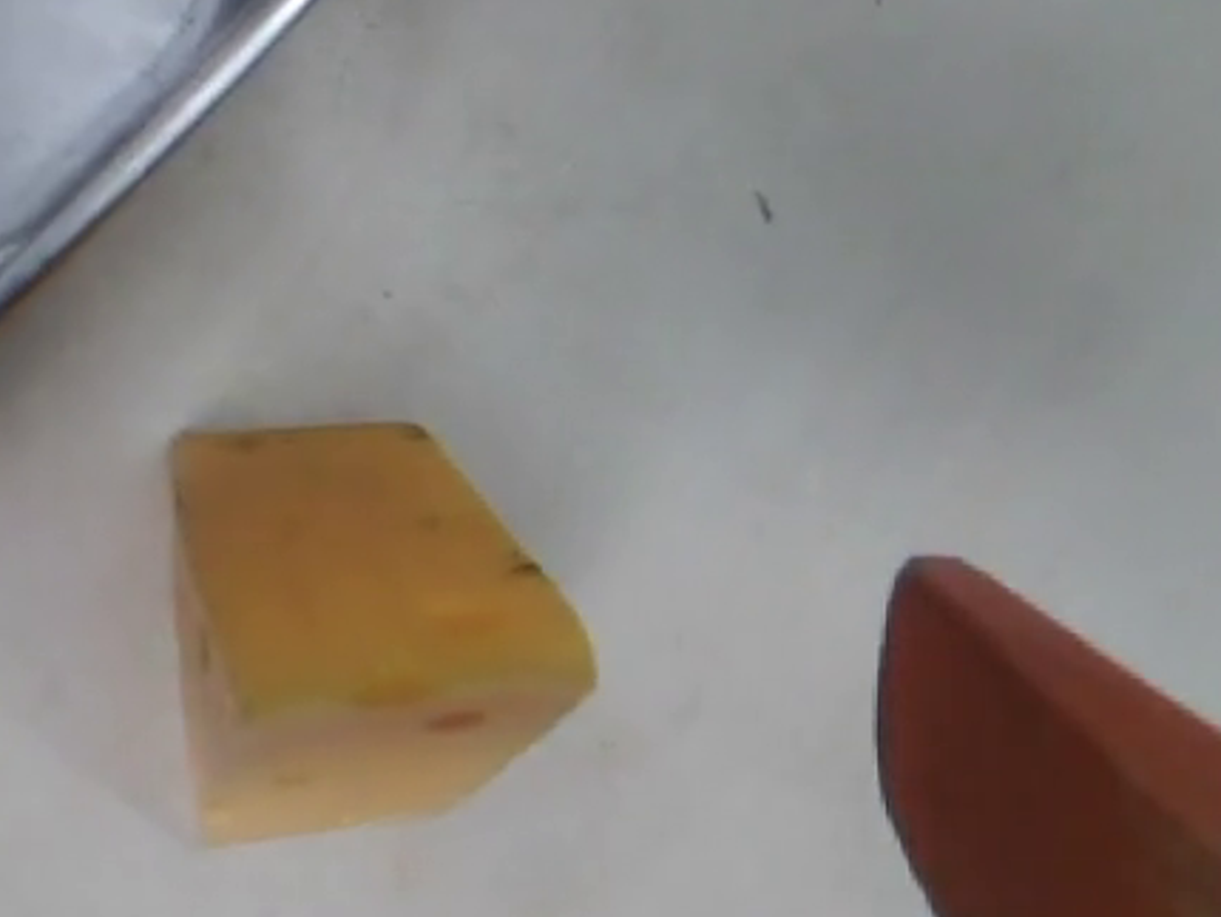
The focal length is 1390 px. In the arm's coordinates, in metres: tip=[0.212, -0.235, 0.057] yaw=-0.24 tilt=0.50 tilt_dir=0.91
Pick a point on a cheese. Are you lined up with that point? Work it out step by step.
Cheese: pixel (381, 651)
Spot straight below the gripper: (424, 663)
Error right in the image ≈ -0.003 m
Error up in the image ≈ 0.000 m
Image right, in the arm's axes = (cos(yaw), sin(yaw)) = (cos(-0.24), sin(-0.24)) = (0.971, -0.238)
Image up, in the arm's axes = (-sin(yaw), cos(yaw)) = (0.238, 0.971)
Move = error right * image right + error up * image up = -0.003 * (0.971, -0.238) + 0.000 * (0.238, 0.971) = (-0.003, 0.001) m
New position = tip + move = (0.212, -0.235) + (-0.003, 0.001) = (0.209, -0.234) m
Distance to move = sqrt((-0.003)^2 + 0.001^2) = 0.003 m
Lined up (within 0.02 m)? 0.003 < 0.02, so yes
